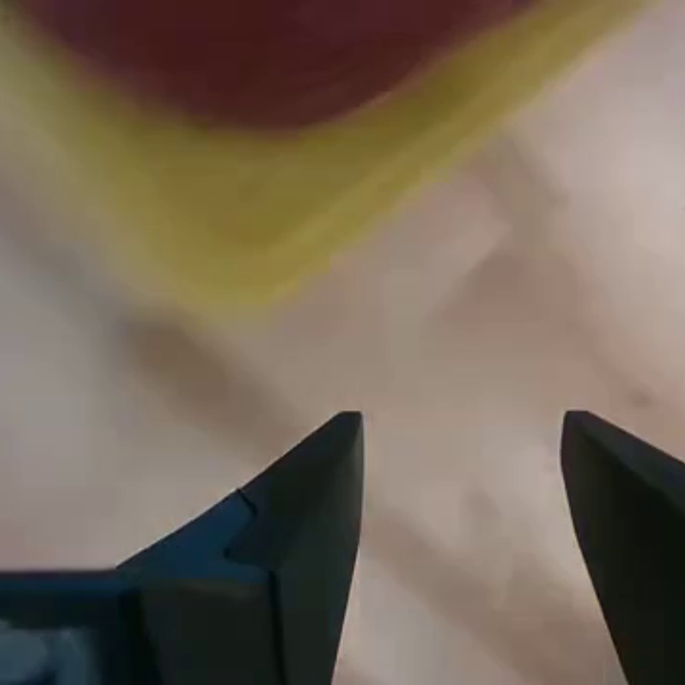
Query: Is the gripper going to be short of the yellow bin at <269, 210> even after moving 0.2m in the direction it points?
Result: nope
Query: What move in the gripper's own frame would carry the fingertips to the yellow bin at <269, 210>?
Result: left: 2.0in, up: 1.2in, forward: 3.0in
